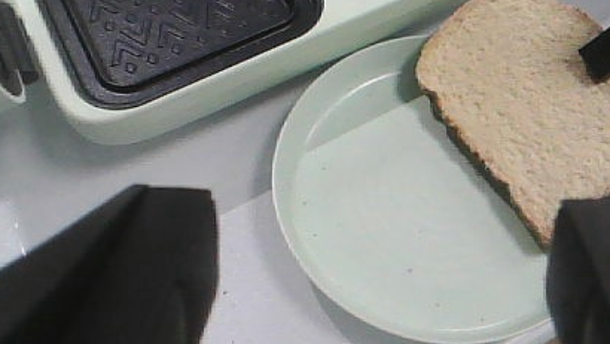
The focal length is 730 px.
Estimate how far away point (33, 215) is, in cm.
39.1
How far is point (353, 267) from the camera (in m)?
0.37
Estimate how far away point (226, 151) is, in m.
0.42
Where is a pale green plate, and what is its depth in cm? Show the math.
Location: (395, 225)
Edges: (320, 76), (468, 342)
Span in pixels = sqrt((468 - 320)**2 + (342 - 76)**2) = 304 px
True span ~ 16.5 cm
Distance from the camera = focal length * true span / span in pixels = 730 * 16.5 / 304 = 39.6 cm
